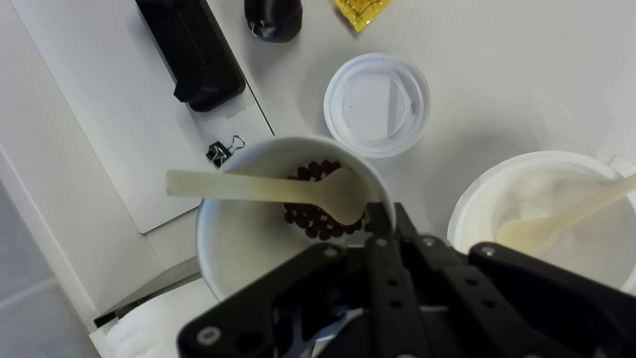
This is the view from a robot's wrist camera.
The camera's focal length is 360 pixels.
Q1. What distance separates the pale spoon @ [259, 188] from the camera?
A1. 17.7 cm

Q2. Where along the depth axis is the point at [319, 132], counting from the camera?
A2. 37.5 cm

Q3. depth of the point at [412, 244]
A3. 12.9 cm

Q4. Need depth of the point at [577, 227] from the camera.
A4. 33.9 cm

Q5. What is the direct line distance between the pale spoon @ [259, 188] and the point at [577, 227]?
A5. 31.6 cm

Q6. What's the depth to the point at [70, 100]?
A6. 41.8 cm

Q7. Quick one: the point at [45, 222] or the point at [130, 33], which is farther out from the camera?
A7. The point at [130, 33]

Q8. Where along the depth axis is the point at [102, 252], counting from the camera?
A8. 36.7 cm

